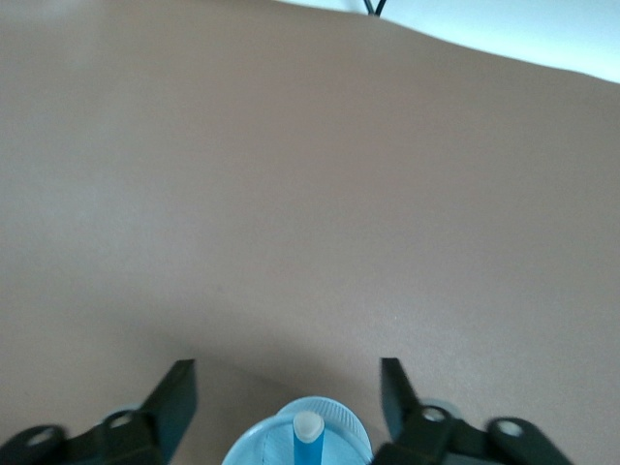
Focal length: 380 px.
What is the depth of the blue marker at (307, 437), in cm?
18.3
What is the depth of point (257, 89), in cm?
38.6
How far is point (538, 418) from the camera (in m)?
0.267
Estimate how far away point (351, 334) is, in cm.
29.9
